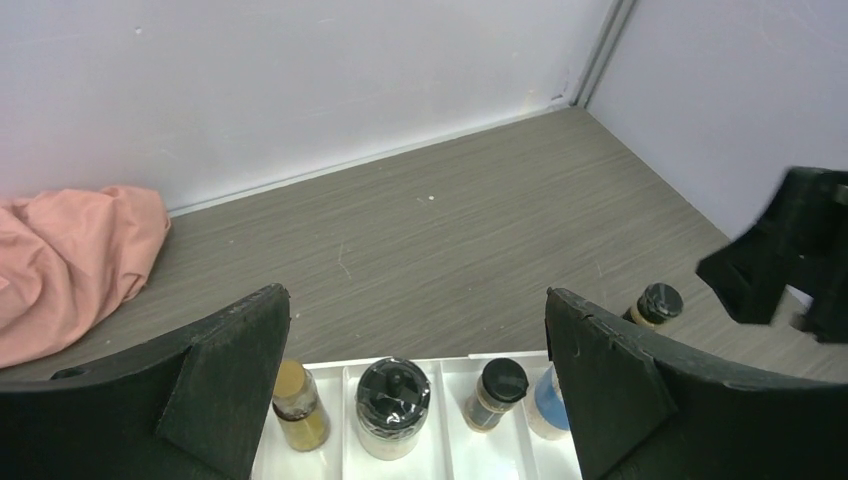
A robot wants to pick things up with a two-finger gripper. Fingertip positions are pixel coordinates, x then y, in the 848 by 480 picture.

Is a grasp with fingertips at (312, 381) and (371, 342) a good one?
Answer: No

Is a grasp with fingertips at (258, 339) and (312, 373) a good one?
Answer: No

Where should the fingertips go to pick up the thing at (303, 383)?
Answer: [[267, 391], [328, 408]]

